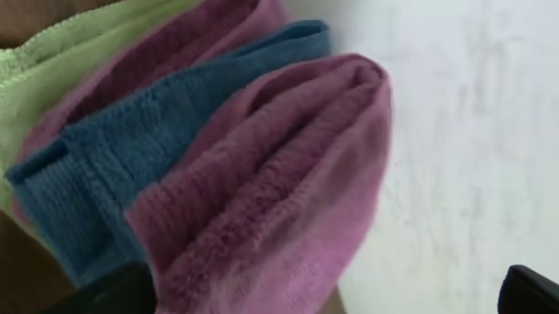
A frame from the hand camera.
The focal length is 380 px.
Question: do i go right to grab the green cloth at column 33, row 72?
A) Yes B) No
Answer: B

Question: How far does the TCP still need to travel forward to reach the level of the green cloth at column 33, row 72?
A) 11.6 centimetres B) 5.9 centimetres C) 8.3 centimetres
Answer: C

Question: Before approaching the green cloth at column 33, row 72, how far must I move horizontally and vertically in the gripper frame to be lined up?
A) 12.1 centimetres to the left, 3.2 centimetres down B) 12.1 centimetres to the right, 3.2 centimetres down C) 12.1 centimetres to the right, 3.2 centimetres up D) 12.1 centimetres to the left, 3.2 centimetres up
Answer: D

